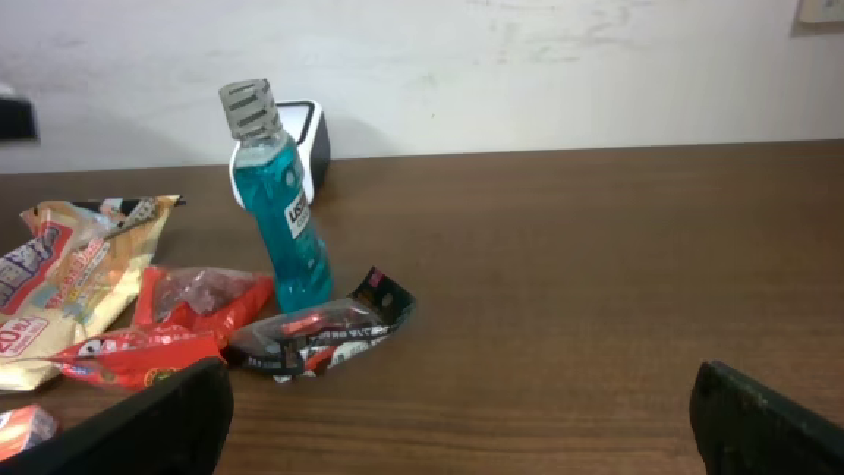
Query: Suppose a fan blew on the yellow snack bag located at (68, 279) from the side that faces away from the centre of the picture. Which way would it get pushed, left or right?
Result: right
Query: Of the gripper's right or left sides in the wrist camera view, which one lacks the dark packet located at (302, 342)?
Result: right
